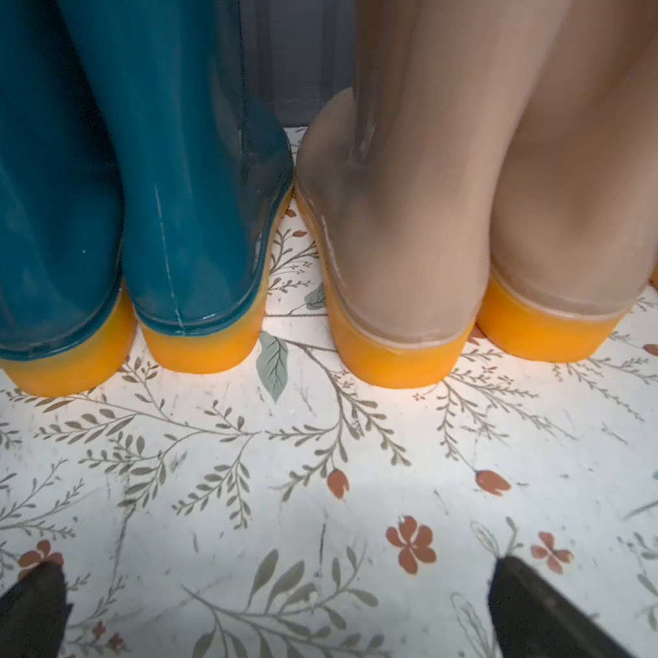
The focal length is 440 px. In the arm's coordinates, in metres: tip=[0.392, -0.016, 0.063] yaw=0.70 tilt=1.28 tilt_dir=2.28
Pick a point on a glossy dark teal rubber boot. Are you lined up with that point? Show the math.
Glossy dark teal rubber boot: at (147, 0)
Where the gripper would land, going straight down: (281, 641)
Gap right in the picture ~ -0.025 m
Gap up in the picture ~ 0.089 m
Picture right, in the arm's axes = (cos(yaw), sin(yaw)) = (cos(0.70), sin(0.70)) = (0.765, 0.644)
Picture up, in the arm's axes = (-sin(yaw), cos(yaw)) = (-0.644, 0.765)
Move = gap right * picture right + gap up * picture up = -0.025 * (0.765, 0.644) + 0.089 * (-0.644, 0.765) = (-0.076, 0.052) m
Target = tip + move = (0.392, -0.016) + (-0.076, 0.052) = (0.316, 0.036) m
Distance to move = sqrt((-0.076)**2 + 0.052**2) = 0.092 m
Lined up (within 0.02 m)? 0.092 >= 0.02, so no
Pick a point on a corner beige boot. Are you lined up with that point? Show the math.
Corner beige boot: at (462, 11)
Where the gripper would land, going straight down: (281, 641)
Gap right in the picture ~ 0.044 m
Gap up in the picture ~ 0.075 m
Picture right, in the arm's axes = (cos(yaw), sin(yaw)) = (cos(0.70), sin(0.70)) = (0.765, 0.644)
Picture up, in the arm's axes = (-sin(yaw), cos(yaw)) = (-0.644, 0.765)
Move = gap right * picture right + gap up * picture up = 0.044 * (0.765, 0.644) + 0.075 * (-0.644, 0.765) = (-0.015, 0.086) m
Target = tip + move = (0.392, -0.016) + (-0.015, 0.086) = (0.377, 0.070) m
Distance to move = sqrt((-0.015)**2 + 0.086**2) = 0.087 m
Lined up (within 0.02 m)? 0.087 >= 0.02, so no
